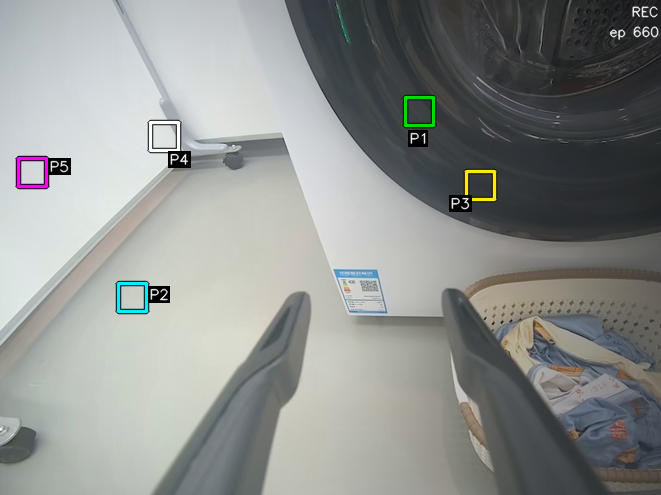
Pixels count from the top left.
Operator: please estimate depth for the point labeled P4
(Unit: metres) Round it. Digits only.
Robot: 0.97
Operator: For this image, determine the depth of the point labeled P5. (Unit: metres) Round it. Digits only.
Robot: 0.71
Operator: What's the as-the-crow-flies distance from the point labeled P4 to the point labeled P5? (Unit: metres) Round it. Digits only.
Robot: 0.34
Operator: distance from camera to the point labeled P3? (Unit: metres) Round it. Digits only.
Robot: 0.29
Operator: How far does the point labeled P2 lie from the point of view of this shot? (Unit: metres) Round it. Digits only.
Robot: 0.70
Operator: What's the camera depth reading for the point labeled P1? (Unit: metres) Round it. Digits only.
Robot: 0.27
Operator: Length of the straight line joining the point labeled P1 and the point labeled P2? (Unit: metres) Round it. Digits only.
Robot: 0.66
